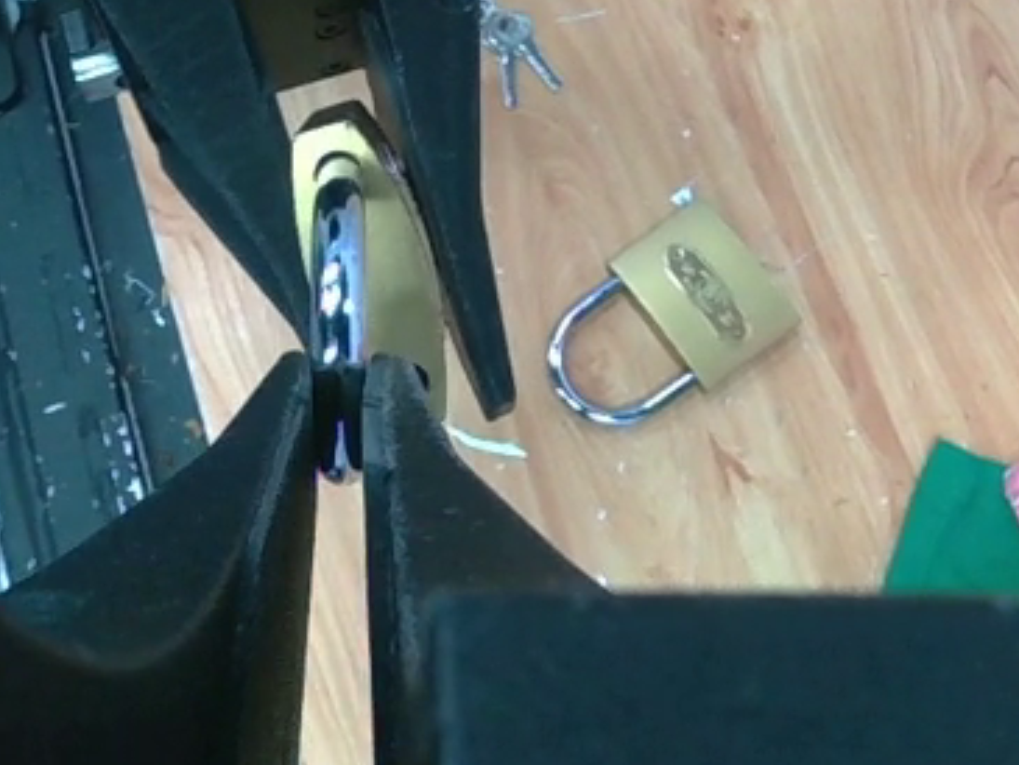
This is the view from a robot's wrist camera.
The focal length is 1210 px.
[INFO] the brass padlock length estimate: 10.0 centimetres
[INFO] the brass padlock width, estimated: 6.2 centimetres
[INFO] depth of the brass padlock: 49.5 centimetres
